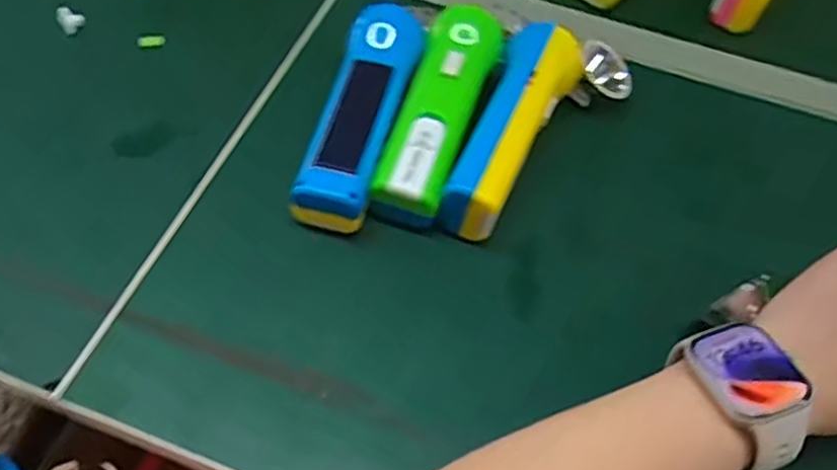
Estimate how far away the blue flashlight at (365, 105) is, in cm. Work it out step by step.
Edges: (396, 4), (319, 228)
Real span ≈ 14.5 cm
Apparent span = √((396 − 319)² + (228 − 4)²) = 237 px
Focal length ≈ 700 px
Distance from the camera = focal length × real span / apparent span = 700 × 14.5 / 237 = 42.8 cm
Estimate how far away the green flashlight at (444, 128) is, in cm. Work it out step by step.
Edges: (480, 7), (394, 223)
Real span ≈ 14.5 cm
Apparent span = √((480 − 394)² + (223 − 7)²) = 232 px
Distance from the camera = focal length × real span / apparent span = 700 × 14.5 / 232 = 43.8 cm
